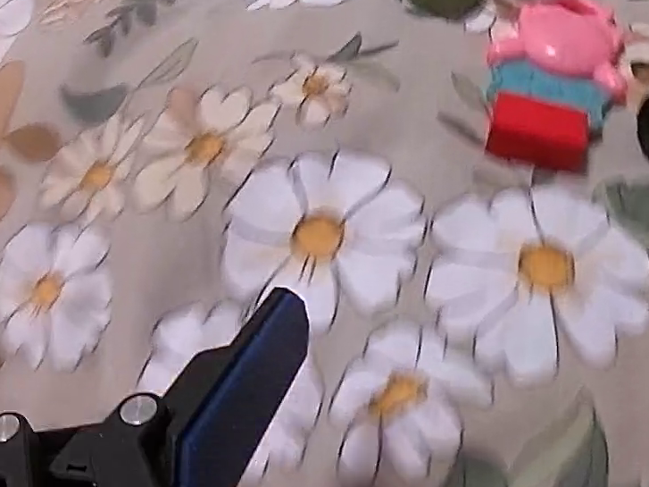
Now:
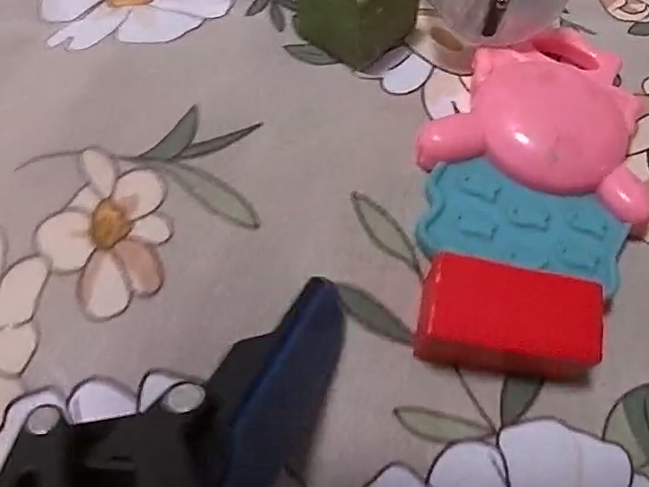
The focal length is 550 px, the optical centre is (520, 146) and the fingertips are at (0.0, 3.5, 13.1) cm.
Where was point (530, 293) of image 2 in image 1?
[547, 115]
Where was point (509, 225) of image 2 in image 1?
[538, 91]
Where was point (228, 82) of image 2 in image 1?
[375, 23]
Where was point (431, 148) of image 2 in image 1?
[494, 54]
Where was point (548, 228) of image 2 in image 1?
[561, 94]
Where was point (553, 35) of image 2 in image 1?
out of view
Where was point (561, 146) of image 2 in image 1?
[568, 50]
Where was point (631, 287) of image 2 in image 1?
[613, 129]
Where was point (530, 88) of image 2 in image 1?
[553, 25]
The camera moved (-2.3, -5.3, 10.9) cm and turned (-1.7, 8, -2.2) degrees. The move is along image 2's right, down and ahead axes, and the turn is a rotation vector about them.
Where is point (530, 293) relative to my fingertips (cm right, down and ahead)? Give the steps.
Same point in image 1: (547, 115)
Lens distortion: small
Corrected for the turn = (547, 115) rotated by (1.7, -8, 2.2) degrees = (472, 98)
Parallax in y = 98 - 293 = -195 px
Pixels from centre = 98 - 146 = -48 px
Depth = (focal length * move down - pixels from centre * move ahead) / parallax = (550 * (-5.3) - (-48) * 10.9) / (-195) = (-2915 - (-523.2)) / (-195) = -2391.8 / (-195) = 12.3 cm
Right of the camera = (x - centre x) * depth / focal length = (530 - 520) * 12.3 / 550 = 0.2 cm
Down from the camera = (y - centre y) * depth / focal length = (293 - 146) * 12.3 / 550 = 3.3 cm
From the fingertips = (right, down, depth) - fingertips = (0.2, 3.3, 12.3) - (0.0, 3.5, 13.1) = (0.2, -0.2, -0.8) cm
Would closing now pinch that exact spot? yes
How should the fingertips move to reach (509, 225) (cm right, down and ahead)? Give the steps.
Same point in image 1: (538, 91)
Lens distortion: small
Corrected for the turn = (538, 91) rotated by (1.7, -8, 2.2) degrees = (463, 73)
Parallax in y = 73 - 225 = -152 px
Pixels from centre = 73 - 146 = -73 px
Depth = (focal length * move down - pixels from centre * move ahead) / parallax = (550 * (-5.3) - (-73) * 10.9) / (-152) = (-2915 - (-795.7)) / (-152) = -2119.3 / (-152) = 13.9 cm
Right of the camera = (x - centre x) * depth / focal length = (509 - 520) * 13.9 / 550 = -0.3 cm
Down from the camera = (y - centre y) * depth / focal length = (225 - 146) * 13.9 / 550 = 2.0 cm
From the fingertips = (right, down, depth) - fingertips = (-0.3, 2.0, 13.9) - (0.0, 3.5, 13.1) = (-0.3, -1.5, 0.8) cm
Would closing now pinch that exact spot? maybe
